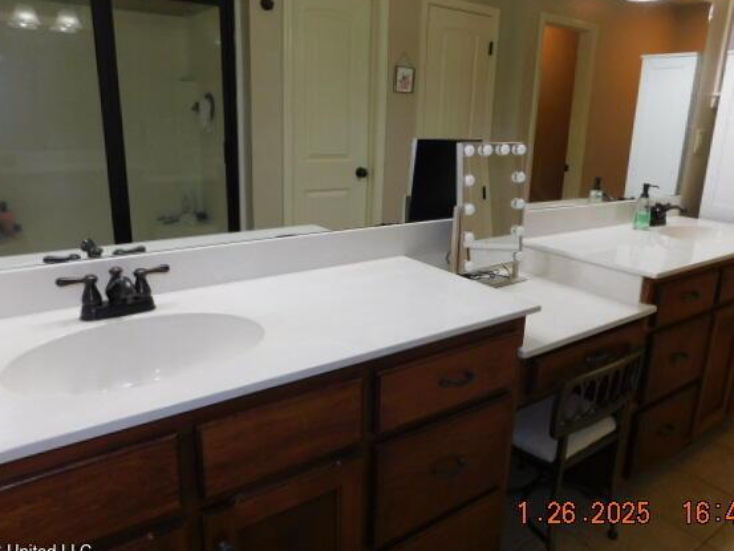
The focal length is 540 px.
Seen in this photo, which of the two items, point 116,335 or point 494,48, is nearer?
point 116,335

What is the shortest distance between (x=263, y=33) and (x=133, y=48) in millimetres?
332

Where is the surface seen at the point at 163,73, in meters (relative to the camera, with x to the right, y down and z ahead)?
(-0.49, -0.49, 1.32)

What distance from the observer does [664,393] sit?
193 centimetres

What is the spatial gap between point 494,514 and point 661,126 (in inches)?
82.7

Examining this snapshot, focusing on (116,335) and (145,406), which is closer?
(145,406)

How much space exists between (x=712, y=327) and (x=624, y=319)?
0.65m

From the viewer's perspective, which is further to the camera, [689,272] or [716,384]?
[716,384]

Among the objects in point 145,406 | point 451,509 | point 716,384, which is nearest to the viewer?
point 145,406

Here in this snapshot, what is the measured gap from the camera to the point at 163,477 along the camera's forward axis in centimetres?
91

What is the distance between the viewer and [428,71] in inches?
68.3

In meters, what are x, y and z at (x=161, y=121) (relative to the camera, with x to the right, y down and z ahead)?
(-0.51, -0.38, 1.35)

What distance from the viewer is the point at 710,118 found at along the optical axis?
285 cm

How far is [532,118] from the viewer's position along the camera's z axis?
6.69 ft

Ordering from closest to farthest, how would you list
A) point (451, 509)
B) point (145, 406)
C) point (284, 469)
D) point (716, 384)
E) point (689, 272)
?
point (145, 406)
point (284, 469)
point (451, 509)
point (689, 272)
point (716, 384)

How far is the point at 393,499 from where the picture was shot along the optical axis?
49.4 inches

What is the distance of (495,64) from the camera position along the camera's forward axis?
1.86 metres

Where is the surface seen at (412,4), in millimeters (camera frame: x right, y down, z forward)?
(141, -841, 1654)

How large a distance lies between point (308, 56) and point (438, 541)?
52.5 inches

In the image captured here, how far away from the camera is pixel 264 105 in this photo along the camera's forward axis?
1.47 m

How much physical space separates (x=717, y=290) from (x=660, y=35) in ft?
4.10

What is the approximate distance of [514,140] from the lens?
6.47ft

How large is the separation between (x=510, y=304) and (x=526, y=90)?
1.02 meters
